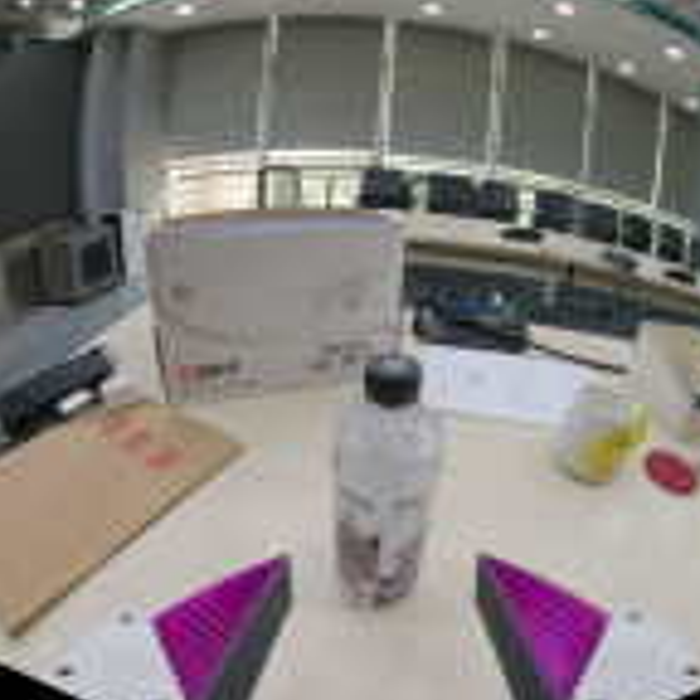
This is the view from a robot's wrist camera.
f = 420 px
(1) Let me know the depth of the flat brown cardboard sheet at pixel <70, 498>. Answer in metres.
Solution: Somewhere near 0.350 m.
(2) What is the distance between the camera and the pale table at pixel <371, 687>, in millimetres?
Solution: About 212 mm from the camera.
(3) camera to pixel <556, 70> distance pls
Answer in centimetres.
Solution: About 414.2 cm from the camera.
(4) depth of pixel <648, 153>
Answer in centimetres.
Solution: The depth is 445.5 cm.
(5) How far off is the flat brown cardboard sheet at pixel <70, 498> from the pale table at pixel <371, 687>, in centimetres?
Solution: Just about 34.4 cm.
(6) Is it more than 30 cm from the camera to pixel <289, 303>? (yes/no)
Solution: Yes
